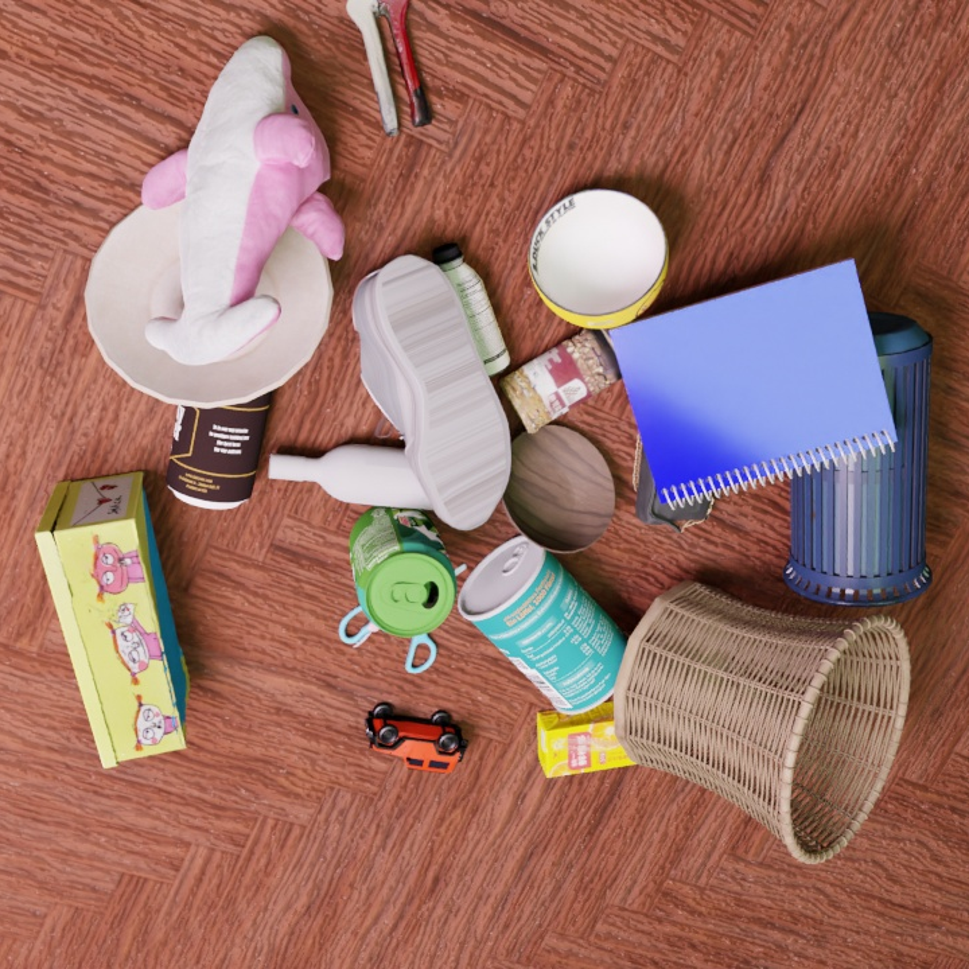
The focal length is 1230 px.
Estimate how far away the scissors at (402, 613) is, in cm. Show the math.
Opposite edges: (450, 571), (404, 670)
True span parallel to the image plane ≈ 10.3 cm
Span in pixels = sqrt((450 - 404)^2 + (670 - 571)^2) = 109 px
Distance = focal length * true span / span in pixels = 1230 * 10.3 / 109 = 116.2 cm
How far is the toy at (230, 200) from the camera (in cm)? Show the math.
Opposite edges: (238, 49), (247, 348)
True span parallel to the image plane ≈ 22.8 cm
Span in pixels = sqrt((247 - 238)^2 + (348 - 49)^2) = 299 px
Distance = focal length * true span / span in pixels = 1230 * 22.8 / 299 = 93.8 cm
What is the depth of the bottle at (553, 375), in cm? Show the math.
Opposite edges: (513, 407), (612, 349)
True span parallel to the image plane ≈ 10.2 cm
Span in pixels = sqrt((612 - 513)^2 + (407 - 349)^2) = 115 px
Distance = focal length * true span / span in pixels = 1230 * 10.2 / 115 = 109.1 cm
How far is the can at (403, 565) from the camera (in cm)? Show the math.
Opposite edges: (403, 508), (403, 637)
True span parallel to the image plane ≈ 11.2 cm
Span in pixels = 637 - 508 = 129 px
Distance = focal length * true span / span in pixels = 1230 * 11.2 / 129 = 106.8 cm
